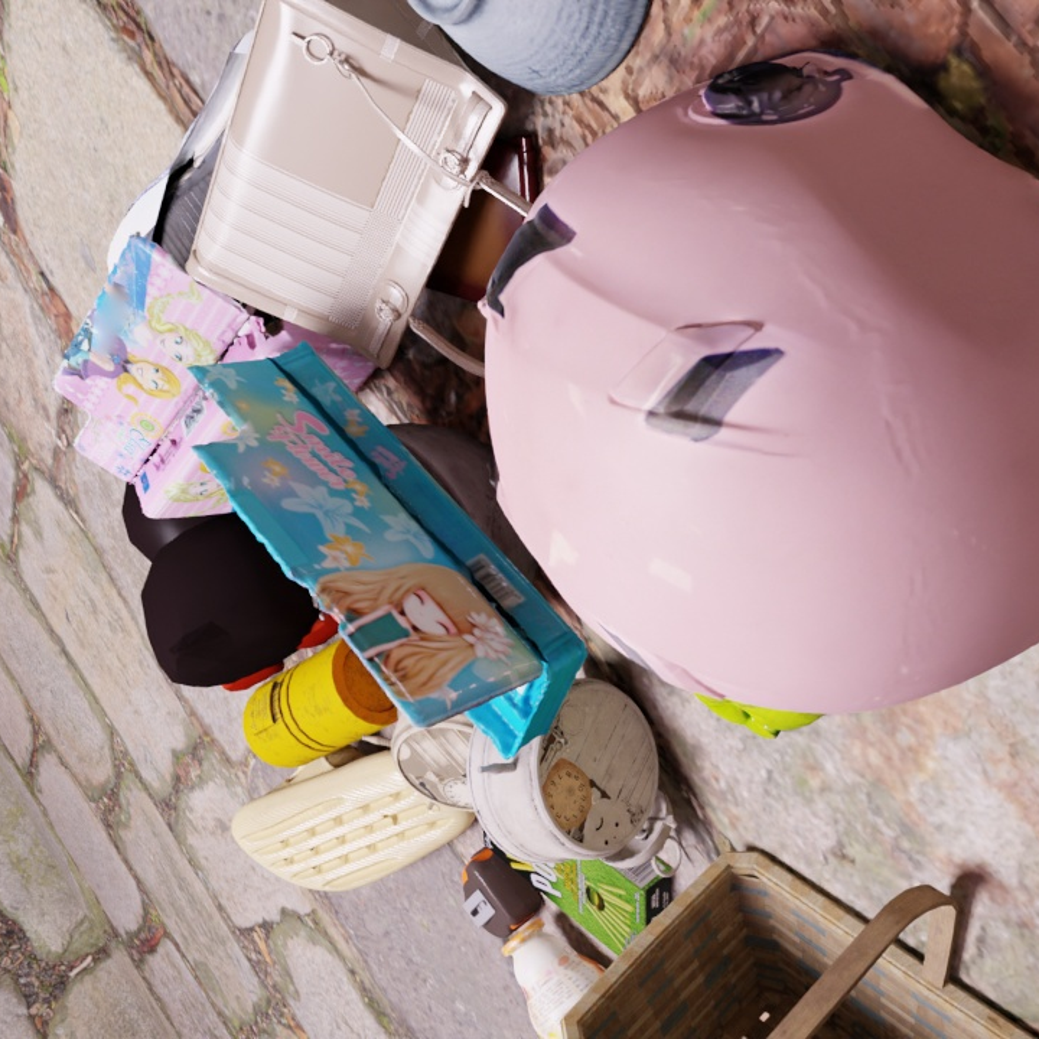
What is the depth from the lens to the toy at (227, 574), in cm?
96.2
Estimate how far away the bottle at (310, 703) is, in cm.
96.6
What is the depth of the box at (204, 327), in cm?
79.5
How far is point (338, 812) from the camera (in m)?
0.981
